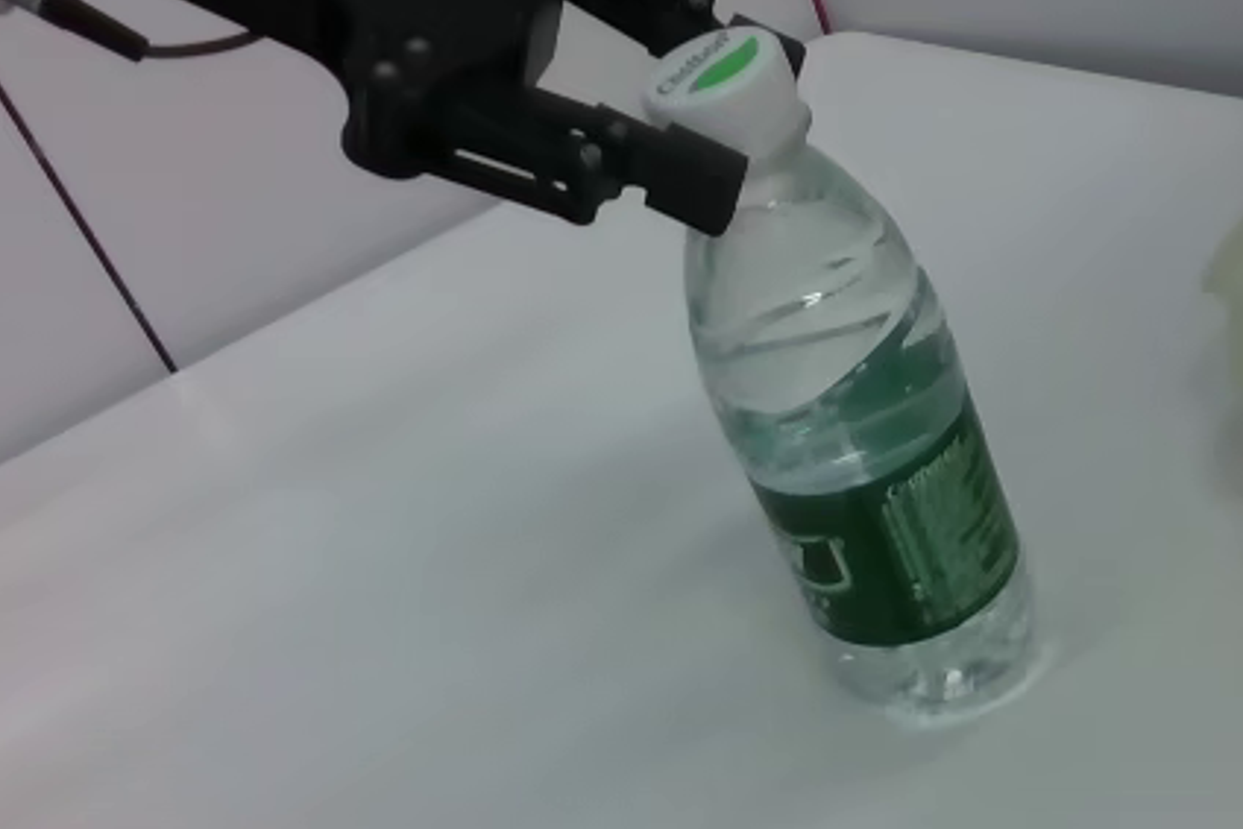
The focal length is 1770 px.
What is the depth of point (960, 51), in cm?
90.6
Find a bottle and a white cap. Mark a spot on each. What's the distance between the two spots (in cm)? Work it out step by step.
Bottle: pixel (828, 358), depth ≈ 41.8 cm
White cap: pixel (725, 86), depth ≈ 39.5 cm
Offset in the image plane ≈ 6.1 cm
Depth offset = 41.8 - 39.5 = 2.3 cm
Total distance = √(offset in the image plane² + depth offset²) = √(6.1² + 2.3²) = 6.5 cm
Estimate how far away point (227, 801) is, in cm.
55.2
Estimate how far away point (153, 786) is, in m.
0.572
